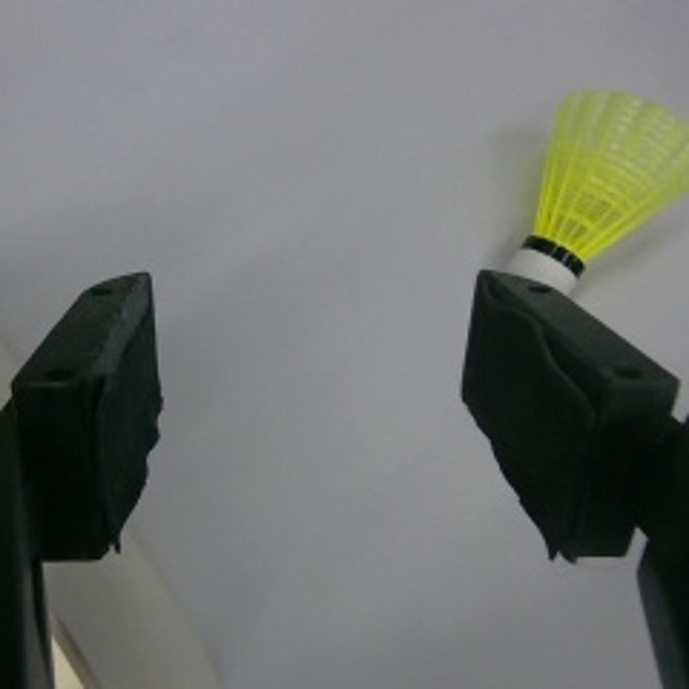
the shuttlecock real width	5.1cm
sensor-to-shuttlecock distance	23.6cm
